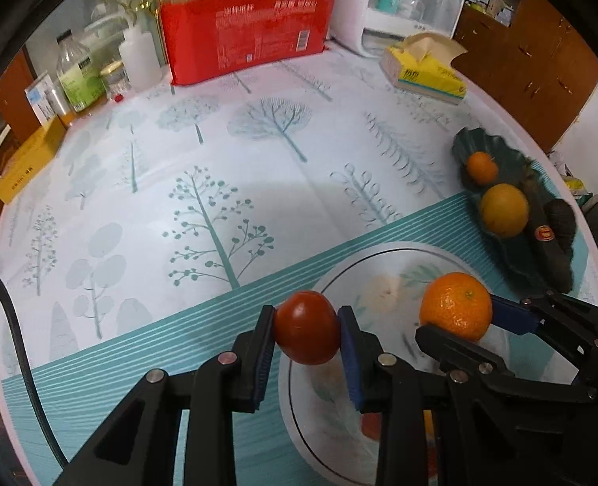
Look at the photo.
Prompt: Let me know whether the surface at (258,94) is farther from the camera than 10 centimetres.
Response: Yes

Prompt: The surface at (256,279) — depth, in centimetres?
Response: Roughly 16.6 centimetres

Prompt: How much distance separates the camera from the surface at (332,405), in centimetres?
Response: Roughly 13.0 centimetres

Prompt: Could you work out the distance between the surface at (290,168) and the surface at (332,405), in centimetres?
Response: Roughly 19.2 centimetres

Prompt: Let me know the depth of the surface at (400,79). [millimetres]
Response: Roughly 293 millimetres

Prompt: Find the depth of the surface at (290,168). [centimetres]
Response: Roughly 21.3 centimetres

